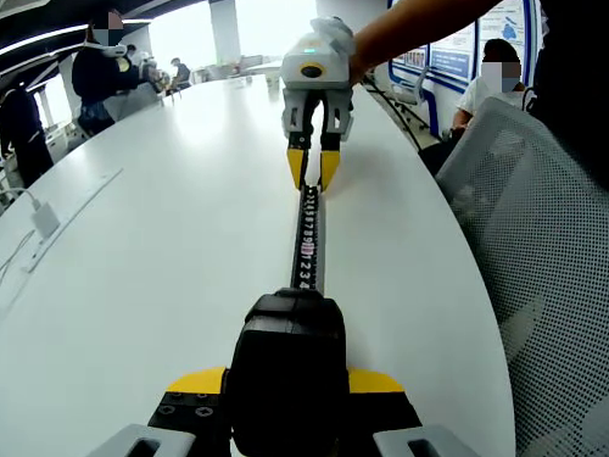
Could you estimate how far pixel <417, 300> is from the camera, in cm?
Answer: roughly 19.7 centimeters
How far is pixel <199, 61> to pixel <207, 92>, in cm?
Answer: roughly 475.2 centimeters
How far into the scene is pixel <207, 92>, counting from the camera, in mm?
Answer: roughly 1181 millimeters
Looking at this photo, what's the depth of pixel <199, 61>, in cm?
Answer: roughly 445.1 centimeters
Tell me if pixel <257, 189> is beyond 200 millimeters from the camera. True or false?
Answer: true
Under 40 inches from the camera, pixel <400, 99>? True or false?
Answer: false
